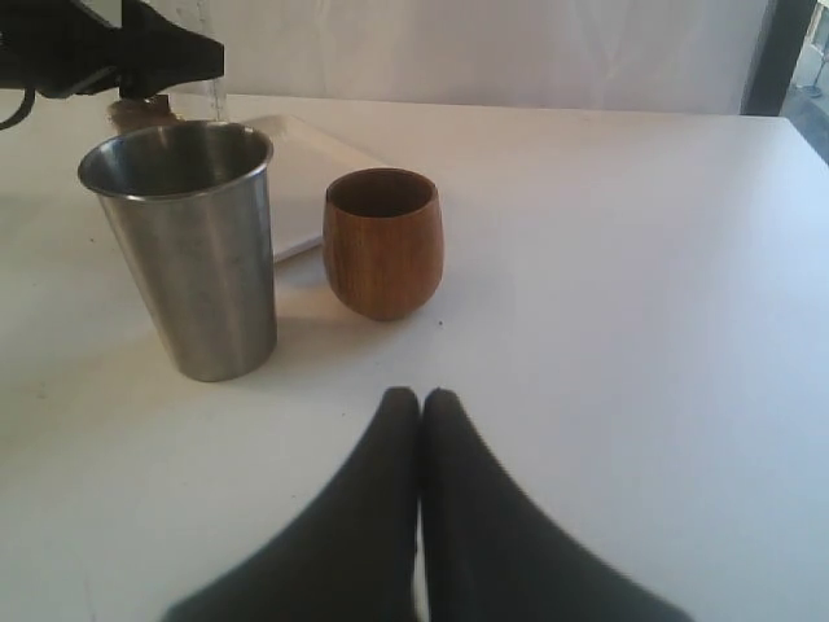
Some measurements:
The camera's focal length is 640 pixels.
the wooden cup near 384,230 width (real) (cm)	6.9
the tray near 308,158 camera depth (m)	0.599
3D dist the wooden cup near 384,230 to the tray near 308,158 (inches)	11.1
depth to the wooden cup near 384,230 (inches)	13.5
